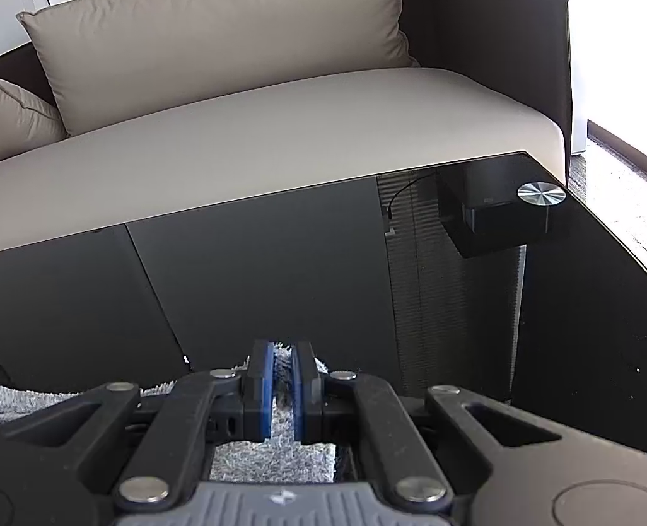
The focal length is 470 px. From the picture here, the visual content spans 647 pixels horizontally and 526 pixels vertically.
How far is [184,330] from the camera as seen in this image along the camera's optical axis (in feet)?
0.870

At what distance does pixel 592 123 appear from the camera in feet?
4.582

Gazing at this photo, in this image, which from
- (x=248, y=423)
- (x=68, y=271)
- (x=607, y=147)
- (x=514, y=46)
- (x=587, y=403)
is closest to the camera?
(x=248, y=423)

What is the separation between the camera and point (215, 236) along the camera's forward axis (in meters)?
0.354

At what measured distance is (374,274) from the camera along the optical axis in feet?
0.921

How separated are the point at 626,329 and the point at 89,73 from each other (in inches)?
46.22

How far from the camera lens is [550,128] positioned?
0.580 m

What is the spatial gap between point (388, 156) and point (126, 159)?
1.468ft

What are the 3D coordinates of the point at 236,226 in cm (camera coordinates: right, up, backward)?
(-6.9, 2.9, -36.5)

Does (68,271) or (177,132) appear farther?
(177,132)

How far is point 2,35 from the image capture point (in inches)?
45.84

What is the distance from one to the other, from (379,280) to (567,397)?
130 millimetres

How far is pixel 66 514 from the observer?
0.152 ft

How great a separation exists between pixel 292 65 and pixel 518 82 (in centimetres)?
52.9

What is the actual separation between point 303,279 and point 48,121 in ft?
3.821

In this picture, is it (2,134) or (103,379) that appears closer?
(103,379)

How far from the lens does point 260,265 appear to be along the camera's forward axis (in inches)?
12.23

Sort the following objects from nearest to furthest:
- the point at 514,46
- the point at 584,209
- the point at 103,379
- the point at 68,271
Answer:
the point at 103,379, the point at 584,209, the point at 68,271, the point at 514,46

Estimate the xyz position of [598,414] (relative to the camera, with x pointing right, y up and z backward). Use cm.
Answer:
(11.8, -6.5, -16.8)

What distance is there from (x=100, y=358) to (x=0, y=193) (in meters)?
0.700

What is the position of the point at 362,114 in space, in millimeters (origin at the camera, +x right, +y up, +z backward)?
(62, 224, -682)

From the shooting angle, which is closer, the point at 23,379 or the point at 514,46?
the point at 23,379

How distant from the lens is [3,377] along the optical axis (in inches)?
9.82
